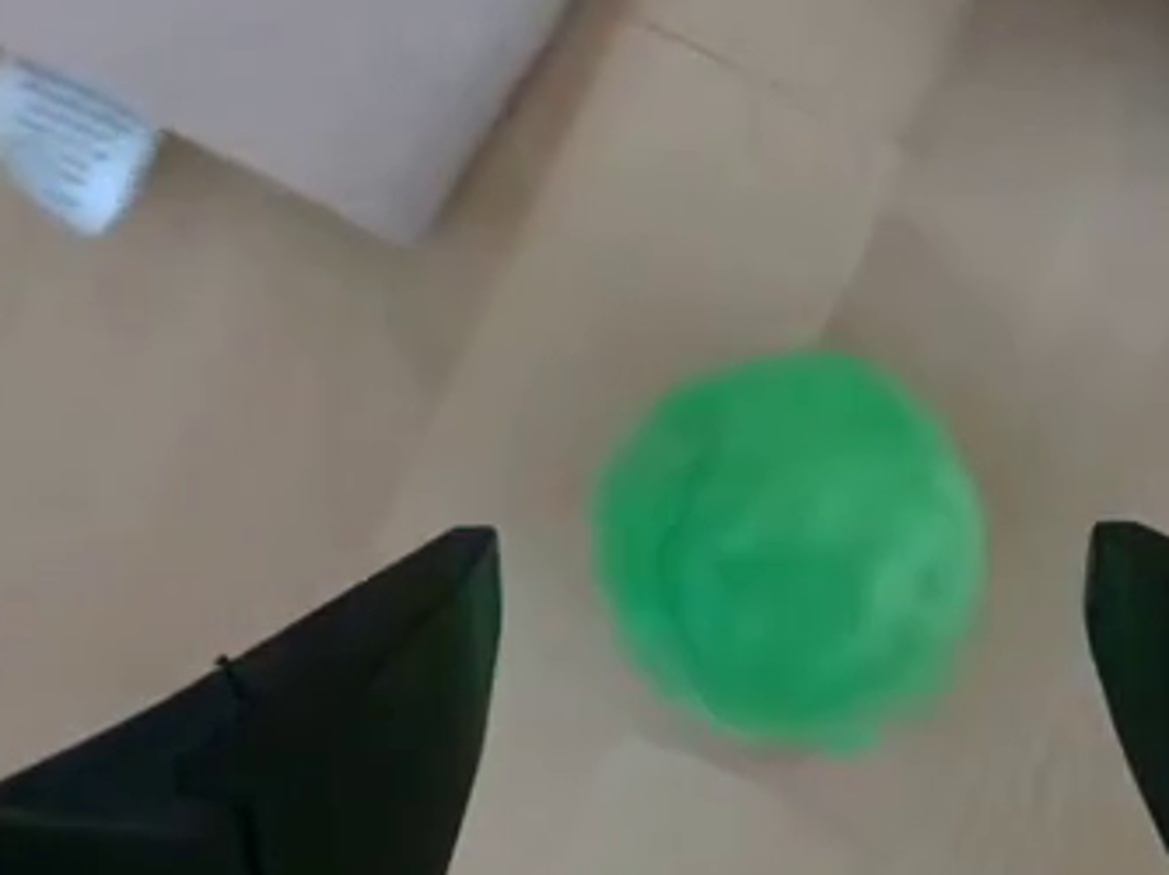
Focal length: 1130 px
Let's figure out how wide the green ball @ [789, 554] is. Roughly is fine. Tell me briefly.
Maybe 0.05m.
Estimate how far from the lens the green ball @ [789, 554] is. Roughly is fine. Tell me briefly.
Approximately 0.12m.
